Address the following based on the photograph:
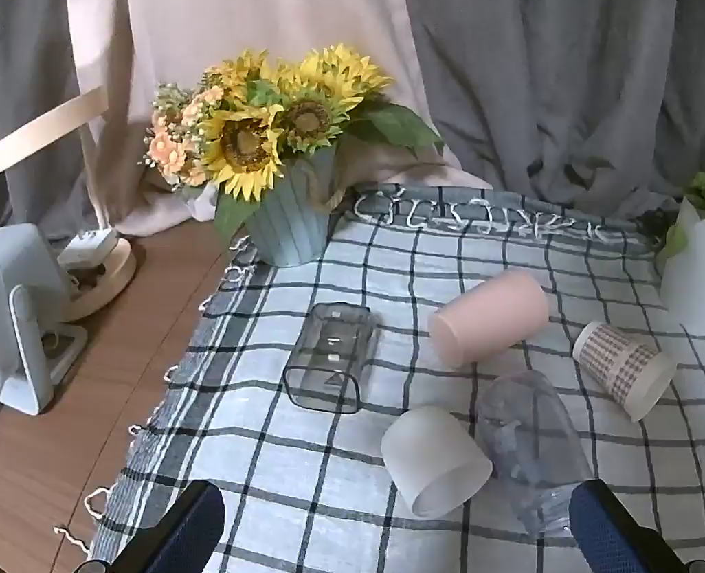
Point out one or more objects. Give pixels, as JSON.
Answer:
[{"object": "clear cup", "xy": [528, 446]}]

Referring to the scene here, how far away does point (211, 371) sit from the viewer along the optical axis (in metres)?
0.420

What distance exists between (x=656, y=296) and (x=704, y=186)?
198 mm

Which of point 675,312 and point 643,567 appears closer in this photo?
point 643,567

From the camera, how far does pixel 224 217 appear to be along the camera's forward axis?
1.450 ft

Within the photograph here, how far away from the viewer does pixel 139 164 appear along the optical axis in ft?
2.217

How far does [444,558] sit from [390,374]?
186 millimetres

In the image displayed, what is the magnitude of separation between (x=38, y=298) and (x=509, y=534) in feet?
1.761

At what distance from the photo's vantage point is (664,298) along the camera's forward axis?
45.9 centimetres

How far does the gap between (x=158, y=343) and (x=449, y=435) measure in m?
0.361

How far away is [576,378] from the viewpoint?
0.379 m

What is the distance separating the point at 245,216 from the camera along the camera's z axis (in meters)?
0.408

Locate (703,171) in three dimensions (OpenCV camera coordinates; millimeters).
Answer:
(508, -204, 453)

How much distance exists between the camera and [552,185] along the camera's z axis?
0.570 meters

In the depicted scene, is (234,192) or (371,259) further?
(371,259)

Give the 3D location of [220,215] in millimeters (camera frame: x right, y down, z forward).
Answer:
(-147, -82, 451)

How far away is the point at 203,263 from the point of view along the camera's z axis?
0.598m

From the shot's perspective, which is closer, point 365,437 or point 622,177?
point 365,437
